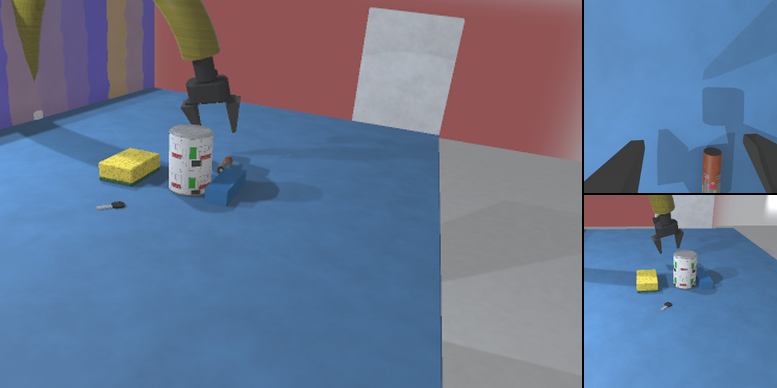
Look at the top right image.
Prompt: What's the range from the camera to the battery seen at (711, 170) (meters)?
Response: 0.154

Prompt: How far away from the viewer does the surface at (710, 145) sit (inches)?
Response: 6.7

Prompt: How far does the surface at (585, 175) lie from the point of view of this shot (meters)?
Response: 0.145

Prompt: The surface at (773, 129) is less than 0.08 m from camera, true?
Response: no

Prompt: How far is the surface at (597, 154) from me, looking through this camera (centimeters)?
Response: 14.5

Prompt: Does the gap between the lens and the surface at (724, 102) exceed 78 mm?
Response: yes

